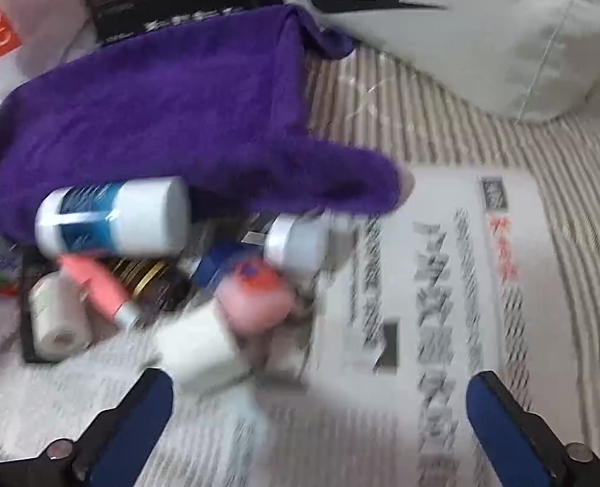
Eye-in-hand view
[INFO] depth reading for pixel (546, 32): 149 mm
[INFO] range to pixel (50, 126): 285 mm
[INFO] pixel (428, 203) z-depth: 175 mm
[INFO] pixel (546, 32) → pixel (335, 145) length: 146 mm
[INFO] nearest to cam (pixel (335, 145)|pixel (359, 43)): Pixel (335, 145)
[INFO] pixel (50, 126) to pixel (192, 248) dist: 244 mm
